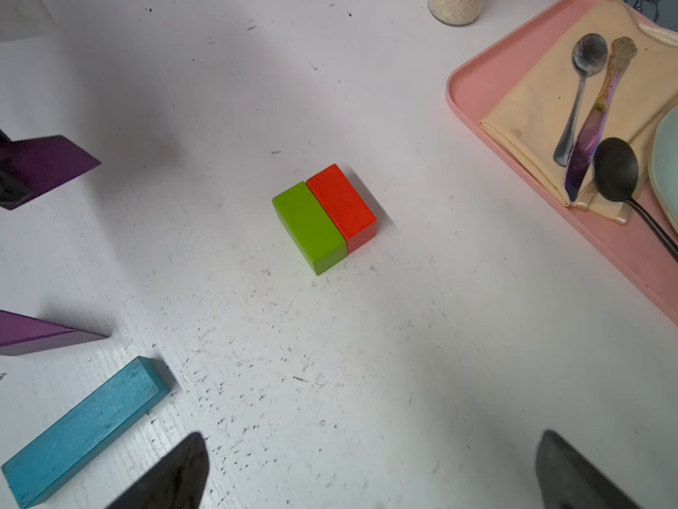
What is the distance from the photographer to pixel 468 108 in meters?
0.329

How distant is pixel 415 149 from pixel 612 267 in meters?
0.197

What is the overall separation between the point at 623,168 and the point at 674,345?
0.145 metres

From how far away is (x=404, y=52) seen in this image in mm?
364

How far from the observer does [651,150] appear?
0.277m

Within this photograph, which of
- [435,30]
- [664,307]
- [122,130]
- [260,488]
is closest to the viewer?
[260,488]

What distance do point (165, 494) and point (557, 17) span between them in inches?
20.16

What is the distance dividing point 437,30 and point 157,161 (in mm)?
320

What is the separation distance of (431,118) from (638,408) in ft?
0.934

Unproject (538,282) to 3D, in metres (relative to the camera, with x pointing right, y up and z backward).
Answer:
(0.166, -0.021, -0.266)

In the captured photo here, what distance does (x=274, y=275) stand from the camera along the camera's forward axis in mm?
279

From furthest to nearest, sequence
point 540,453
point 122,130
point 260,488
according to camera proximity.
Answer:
point 122,130
point 260,488
point 540,453

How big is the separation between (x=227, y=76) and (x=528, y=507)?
1.401 feet

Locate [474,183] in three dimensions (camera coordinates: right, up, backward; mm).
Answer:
(127, 61, -302)

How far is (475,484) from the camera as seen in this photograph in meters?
0.219

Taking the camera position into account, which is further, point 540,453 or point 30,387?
point 30,387

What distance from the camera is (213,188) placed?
1.021 ft

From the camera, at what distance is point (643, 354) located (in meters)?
0.240

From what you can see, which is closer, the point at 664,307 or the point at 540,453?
the point at 540,453

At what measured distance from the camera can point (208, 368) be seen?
256mm

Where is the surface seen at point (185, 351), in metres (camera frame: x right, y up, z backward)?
(-0.110, -0.066, -0.262)

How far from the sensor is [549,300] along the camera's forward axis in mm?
260

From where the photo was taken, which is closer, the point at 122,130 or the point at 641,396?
the point at 641,396
